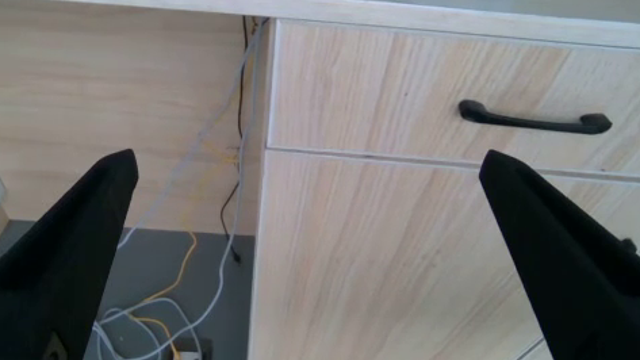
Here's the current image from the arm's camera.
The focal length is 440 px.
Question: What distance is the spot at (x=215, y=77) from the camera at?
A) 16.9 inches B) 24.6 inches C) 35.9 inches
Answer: C) 35.9 inches

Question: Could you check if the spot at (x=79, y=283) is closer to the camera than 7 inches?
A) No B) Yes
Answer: B) Yes

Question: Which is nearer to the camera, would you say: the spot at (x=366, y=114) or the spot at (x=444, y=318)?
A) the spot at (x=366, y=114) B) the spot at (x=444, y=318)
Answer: A) the spot at (x=366, y=114)

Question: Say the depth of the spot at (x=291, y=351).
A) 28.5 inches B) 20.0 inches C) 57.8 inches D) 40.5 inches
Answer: A) 28.5 inches

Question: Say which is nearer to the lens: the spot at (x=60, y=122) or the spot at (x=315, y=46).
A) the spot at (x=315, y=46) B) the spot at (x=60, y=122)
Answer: A) the spot at (x=315, y=46)

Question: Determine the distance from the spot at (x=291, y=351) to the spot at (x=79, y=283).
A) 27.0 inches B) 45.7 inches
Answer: A) 27.0 inches

